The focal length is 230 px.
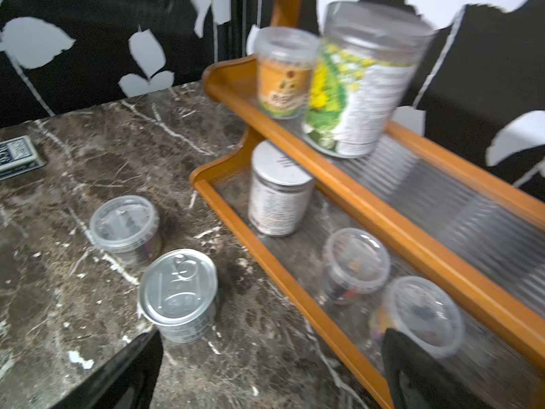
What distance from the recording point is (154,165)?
415 millimetres

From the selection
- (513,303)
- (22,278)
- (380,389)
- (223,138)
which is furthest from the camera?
(223,138)

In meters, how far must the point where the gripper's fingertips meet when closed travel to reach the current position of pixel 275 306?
0.202

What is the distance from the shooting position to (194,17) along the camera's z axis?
0.598 m

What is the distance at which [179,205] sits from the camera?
1.199ft

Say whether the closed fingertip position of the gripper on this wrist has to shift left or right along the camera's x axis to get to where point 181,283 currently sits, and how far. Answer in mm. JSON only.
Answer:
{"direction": "left", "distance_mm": 92}

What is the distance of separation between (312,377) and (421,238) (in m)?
0.178

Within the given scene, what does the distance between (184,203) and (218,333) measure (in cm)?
19.4

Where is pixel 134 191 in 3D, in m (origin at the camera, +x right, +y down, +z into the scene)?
(-0.228, -0.020, 0.372)

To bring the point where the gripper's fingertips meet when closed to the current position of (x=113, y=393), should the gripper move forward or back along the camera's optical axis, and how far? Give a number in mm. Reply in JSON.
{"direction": "back", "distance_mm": 29}

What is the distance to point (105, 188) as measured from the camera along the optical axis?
0.368 m

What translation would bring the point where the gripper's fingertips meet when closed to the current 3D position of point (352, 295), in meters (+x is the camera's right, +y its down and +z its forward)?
(0.088, 0.040, 0.154)

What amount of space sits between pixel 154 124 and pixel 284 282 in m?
0.426

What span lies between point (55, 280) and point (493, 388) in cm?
52.4

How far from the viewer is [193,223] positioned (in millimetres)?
346

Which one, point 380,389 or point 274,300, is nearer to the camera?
point 380,389

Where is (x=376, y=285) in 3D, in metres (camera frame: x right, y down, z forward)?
(0.104, 0.075, 0.229)

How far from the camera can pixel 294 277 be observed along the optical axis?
0.311 meters

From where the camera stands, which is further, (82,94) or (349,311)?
(82,94)

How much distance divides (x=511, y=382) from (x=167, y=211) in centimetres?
48.6

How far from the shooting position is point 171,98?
1.861 feet

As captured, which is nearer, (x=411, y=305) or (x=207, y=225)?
(x=411, y=305)

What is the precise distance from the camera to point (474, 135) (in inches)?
15.81

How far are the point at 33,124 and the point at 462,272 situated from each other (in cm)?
69.2

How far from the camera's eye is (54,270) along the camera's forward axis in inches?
10.94

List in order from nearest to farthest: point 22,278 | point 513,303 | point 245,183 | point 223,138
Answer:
point 513,303 < point 22,278 < point 245,183 < point 223,138

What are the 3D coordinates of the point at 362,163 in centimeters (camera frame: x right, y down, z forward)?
(9.1, -3.8, 23.3)
